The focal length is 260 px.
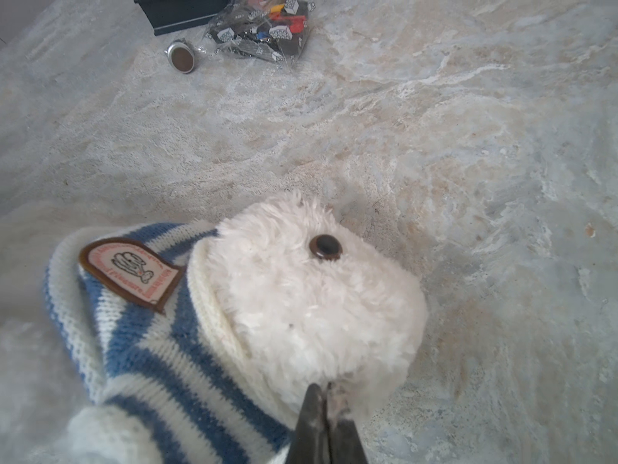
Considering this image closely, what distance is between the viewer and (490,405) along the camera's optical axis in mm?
173

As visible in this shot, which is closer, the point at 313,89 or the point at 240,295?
the point at 240,295

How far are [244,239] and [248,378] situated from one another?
0.06m

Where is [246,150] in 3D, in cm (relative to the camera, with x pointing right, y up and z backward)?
(-6.7, 8.0, -28.9)

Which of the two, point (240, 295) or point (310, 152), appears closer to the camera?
point (240, 295)

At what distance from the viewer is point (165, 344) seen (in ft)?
0.34

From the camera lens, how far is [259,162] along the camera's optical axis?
0.28 metres

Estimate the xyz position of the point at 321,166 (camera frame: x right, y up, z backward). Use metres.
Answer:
(0.012, 0.060, -0.267)

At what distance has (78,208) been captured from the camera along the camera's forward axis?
0.29 m

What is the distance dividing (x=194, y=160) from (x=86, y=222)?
0.13 meters

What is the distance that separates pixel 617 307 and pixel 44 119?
621 mm

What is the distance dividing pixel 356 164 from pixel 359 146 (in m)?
0.02

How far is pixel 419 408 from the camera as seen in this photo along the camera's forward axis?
17.9cm

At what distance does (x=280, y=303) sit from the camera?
0.11 meters

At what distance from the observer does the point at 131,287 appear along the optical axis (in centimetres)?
12.0

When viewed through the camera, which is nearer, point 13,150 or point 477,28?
point 477,28

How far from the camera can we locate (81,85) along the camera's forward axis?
37.1 cm
